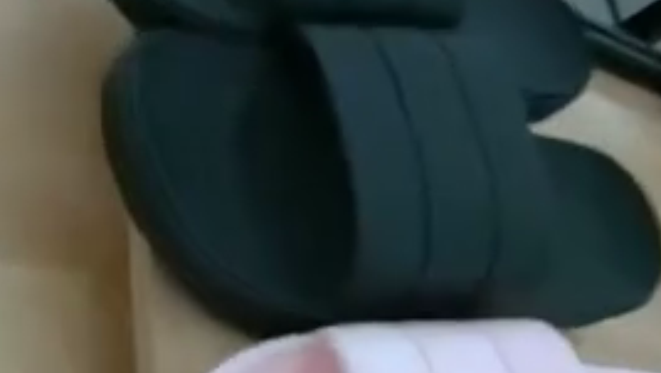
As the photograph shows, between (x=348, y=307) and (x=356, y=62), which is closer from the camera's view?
(x=348, y=307)

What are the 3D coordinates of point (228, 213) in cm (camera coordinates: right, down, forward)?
(-2.8, 0.8, 21.7)

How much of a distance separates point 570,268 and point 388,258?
112 millimetres

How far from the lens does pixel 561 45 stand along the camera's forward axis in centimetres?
35.3

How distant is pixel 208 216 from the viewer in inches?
8.37

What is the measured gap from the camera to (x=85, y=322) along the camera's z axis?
25.1cm

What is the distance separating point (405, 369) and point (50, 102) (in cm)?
16.6

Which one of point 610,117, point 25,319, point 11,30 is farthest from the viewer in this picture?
point 610,117

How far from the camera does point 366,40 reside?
0.809 feet

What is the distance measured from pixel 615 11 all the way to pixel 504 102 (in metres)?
2.811

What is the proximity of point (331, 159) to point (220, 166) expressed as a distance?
0.031 m

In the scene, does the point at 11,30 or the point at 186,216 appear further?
the point at 11,30

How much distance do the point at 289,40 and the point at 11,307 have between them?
0.388 ft

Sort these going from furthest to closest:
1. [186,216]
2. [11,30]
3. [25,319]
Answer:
1. [11,30]
2. [25,319]
3. [186,216]

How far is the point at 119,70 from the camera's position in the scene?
0.221 metres

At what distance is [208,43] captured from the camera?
0.240 meters

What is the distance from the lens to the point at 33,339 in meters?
0.237

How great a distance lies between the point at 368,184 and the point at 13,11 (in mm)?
161

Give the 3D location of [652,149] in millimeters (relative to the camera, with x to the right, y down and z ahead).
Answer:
(213, -22, 574)

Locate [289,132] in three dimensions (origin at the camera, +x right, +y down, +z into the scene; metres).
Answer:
(-0.012, -0.015, 0.232)

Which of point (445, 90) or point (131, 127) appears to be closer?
point (131, 127)

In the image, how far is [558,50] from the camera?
35.0cm

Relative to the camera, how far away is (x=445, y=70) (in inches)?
9.94
